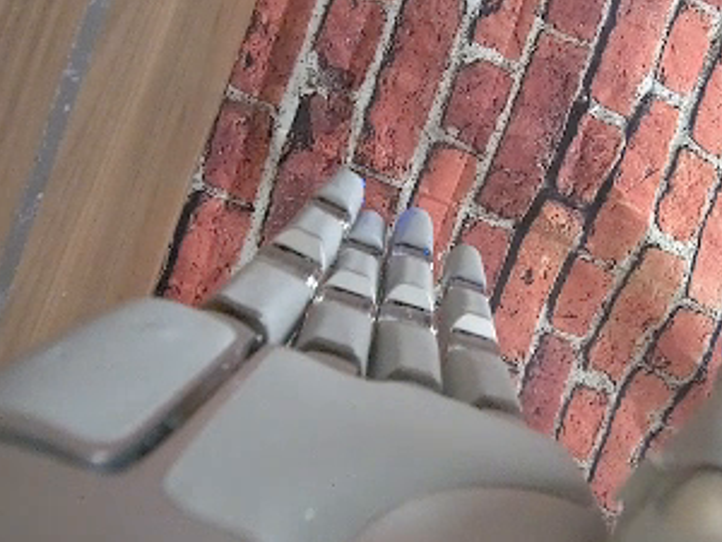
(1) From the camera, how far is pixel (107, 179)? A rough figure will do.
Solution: 383 mm
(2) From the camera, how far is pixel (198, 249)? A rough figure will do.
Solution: 596 mm
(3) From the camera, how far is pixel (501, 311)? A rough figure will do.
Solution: 612 mm
